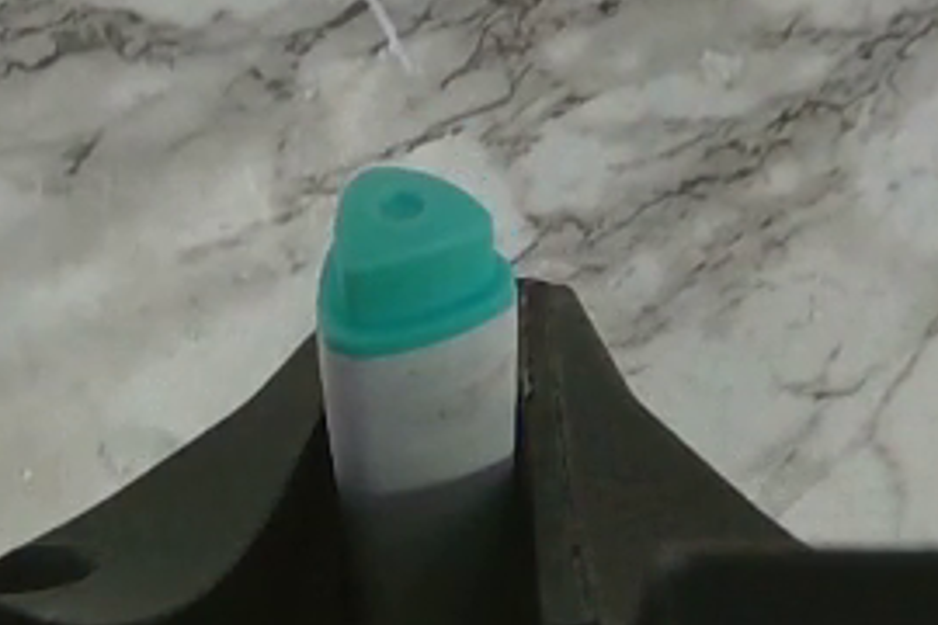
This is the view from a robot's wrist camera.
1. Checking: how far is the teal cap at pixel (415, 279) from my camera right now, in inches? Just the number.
3.5
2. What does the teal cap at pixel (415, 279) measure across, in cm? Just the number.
1.2
